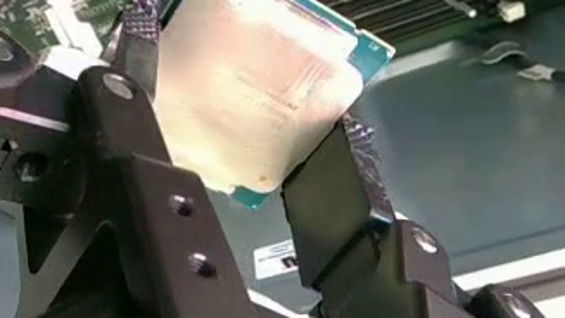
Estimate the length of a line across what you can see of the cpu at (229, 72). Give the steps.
True size ~ 4.2 cm
Opposite edges: (161, 31), (326, 132)
Size in the image = sqrt((326 - 161)**2 + (132 - 31)**2) = 193 px
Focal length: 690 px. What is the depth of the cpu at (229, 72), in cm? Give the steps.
Distance = focal length * true size / size in the image = 690 * 4.2 / 193 = 15.0 cm
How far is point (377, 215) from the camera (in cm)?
12.6
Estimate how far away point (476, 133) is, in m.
0.273
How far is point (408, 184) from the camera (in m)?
0.264
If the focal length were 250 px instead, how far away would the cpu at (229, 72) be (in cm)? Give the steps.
Distance = focal length * true size / size in the image = 250 * 4.2 / 193 = 5.4 cm
